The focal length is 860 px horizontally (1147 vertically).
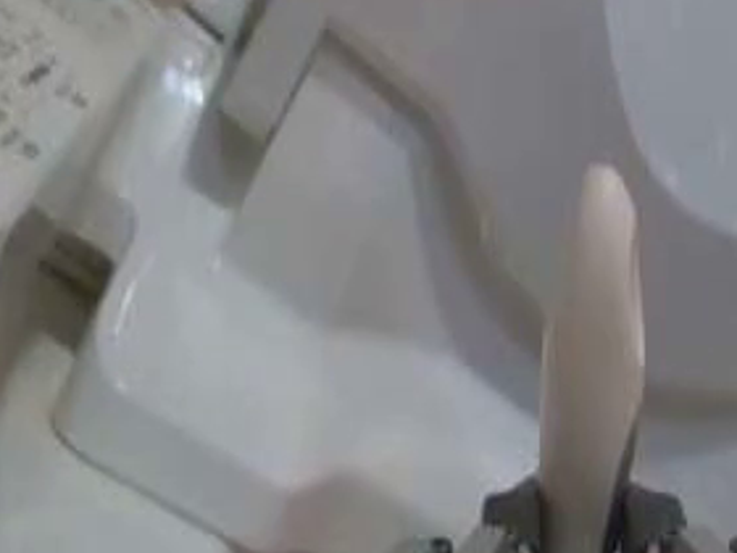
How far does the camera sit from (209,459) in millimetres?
335

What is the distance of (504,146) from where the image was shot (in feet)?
1.251

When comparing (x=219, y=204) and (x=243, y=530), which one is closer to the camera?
(x=243, y=530)

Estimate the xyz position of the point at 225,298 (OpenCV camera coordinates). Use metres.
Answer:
(-0.058, 0.007, 0.376)

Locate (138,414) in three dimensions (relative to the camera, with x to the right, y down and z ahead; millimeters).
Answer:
(-81, 37, 330)

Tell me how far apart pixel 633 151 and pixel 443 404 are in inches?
4.95

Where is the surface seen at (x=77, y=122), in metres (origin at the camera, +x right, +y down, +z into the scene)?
(-0.089, -0.036, 0.289)

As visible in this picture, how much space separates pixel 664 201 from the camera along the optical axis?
381 mm

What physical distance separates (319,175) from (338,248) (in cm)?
2.6

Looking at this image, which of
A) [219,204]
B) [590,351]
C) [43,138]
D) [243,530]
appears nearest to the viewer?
[590,351]

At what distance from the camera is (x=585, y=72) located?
36.6 centimetres

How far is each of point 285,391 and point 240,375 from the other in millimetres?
19

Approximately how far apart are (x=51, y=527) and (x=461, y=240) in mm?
195

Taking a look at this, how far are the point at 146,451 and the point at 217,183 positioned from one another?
10.6 cm

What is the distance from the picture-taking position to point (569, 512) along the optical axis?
17.8 cm

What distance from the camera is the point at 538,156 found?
38.2 centimetres

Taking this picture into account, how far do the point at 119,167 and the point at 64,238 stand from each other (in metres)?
0.031

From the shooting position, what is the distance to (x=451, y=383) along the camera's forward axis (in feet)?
1.347

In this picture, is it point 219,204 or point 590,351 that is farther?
point 219,204

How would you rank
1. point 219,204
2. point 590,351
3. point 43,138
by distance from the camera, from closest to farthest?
point 590,351 < point 43,138 < point 219,204

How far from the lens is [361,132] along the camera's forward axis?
0.383m

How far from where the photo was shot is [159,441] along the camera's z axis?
1.085ft
